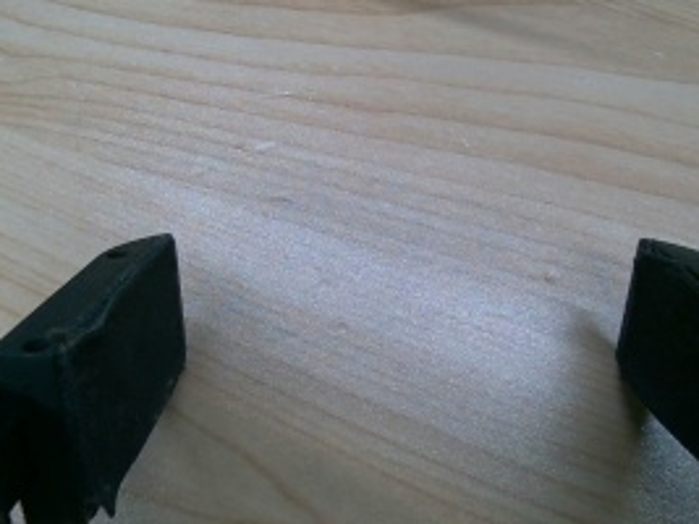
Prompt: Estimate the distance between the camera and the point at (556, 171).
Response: roughly 11.9 cm

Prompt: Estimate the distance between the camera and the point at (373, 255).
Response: roughly 11.1 cm

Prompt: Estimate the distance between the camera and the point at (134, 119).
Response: roughly 12.6 cm

